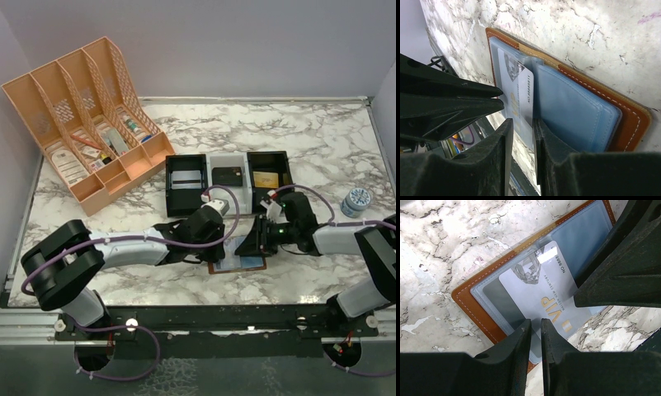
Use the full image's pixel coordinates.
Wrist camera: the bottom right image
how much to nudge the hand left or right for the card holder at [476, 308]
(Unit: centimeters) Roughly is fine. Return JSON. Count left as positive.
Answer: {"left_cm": 5}
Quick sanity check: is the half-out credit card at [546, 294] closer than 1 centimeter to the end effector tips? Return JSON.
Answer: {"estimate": false}
